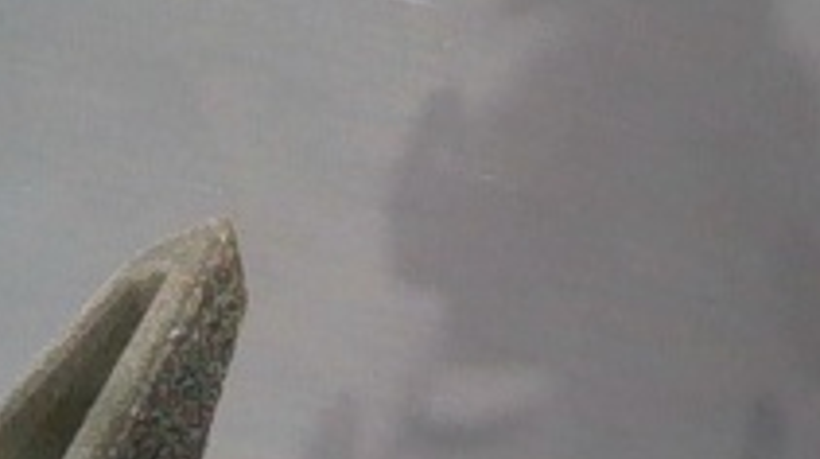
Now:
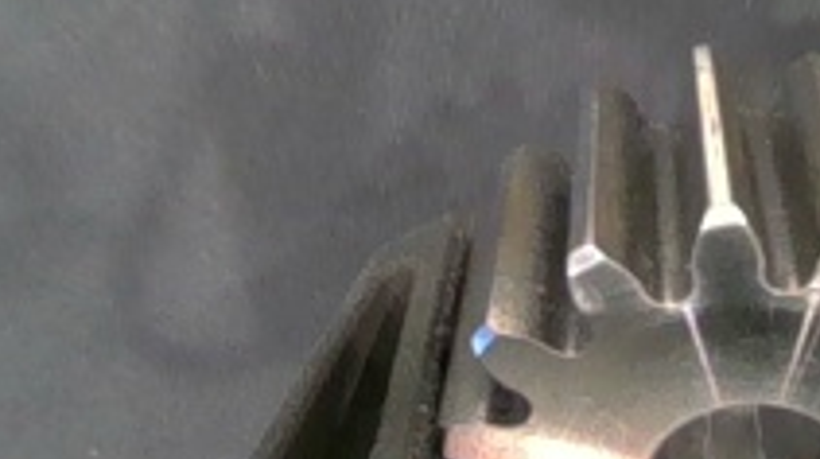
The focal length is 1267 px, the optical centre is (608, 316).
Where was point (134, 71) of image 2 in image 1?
out of view
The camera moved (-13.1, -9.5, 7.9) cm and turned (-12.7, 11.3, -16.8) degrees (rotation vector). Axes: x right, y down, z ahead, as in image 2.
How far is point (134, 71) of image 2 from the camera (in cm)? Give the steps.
In image 1: out of view, so can't triangulate
Depth by eye ≈ 17.2 cm
